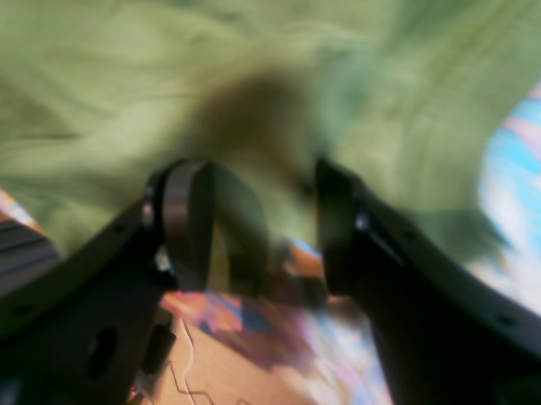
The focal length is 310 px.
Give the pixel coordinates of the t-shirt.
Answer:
(68, 112)

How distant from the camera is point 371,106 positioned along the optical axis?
11.3cm

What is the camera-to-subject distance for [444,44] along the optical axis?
0.111m

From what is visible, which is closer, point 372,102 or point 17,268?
point 372,102

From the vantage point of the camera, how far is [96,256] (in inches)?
2.75

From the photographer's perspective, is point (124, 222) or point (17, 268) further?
point (17, 268)

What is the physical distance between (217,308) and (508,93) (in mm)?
157

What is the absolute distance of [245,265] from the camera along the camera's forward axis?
0.150 metres

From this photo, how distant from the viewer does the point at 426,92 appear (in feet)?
0.356

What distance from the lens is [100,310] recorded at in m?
0.065

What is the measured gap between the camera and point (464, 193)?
125 mm

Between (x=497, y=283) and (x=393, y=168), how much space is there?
0.065 metres

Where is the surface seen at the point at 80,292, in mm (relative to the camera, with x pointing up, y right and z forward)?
(-18, -37, 59)

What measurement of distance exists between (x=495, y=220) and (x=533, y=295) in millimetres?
33

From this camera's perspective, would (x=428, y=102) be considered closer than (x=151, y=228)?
No

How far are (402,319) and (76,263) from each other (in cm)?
7.6

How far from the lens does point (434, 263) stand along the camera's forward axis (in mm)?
68

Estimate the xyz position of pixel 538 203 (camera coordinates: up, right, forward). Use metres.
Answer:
(-0.001, 0.101, 0.119)
